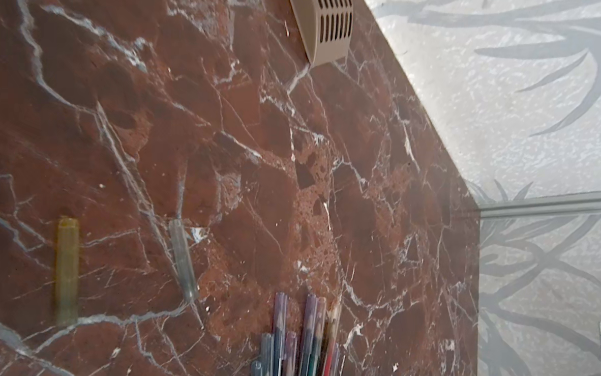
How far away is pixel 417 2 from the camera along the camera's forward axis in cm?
50.3

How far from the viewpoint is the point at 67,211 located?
0.164 meters

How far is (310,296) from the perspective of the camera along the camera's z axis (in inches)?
11.74

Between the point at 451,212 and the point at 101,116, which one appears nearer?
the point at 101,116

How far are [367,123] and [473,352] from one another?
0.547m

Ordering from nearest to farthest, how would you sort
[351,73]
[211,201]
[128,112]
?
[128,112], [211,201], [351,73]

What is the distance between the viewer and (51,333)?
15.1 centimetres

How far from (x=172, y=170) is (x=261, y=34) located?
0.483 feet

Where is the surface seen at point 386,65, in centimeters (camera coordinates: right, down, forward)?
(11.8, -15.8, 49.6)

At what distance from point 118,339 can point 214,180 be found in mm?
109

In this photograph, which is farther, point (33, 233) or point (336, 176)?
point (336, 176)

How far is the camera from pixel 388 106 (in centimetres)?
49.1

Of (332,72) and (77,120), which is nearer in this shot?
(77,120)

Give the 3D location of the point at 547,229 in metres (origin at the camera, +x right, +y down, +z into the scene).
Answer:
(0.572, 0.093, 0.826)

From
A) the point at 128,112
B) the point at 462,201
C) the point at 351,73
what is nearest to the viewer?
the point at 128,112

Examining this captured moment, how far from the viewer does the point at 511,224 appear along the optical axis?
87.4 cm

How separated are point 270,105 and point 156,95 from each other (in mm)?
104

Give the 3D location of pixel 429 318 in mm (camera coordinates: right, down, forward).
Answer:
(199, 191, 531)

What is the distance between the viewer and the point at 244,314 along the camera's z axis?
0.801 ft

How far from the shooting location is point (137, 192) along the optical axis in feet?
0.634

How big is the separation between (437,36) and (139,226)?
0.514 metres

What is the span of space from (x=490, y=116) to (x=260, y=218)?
1.840 ft

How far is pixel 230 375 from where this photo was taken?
227mm
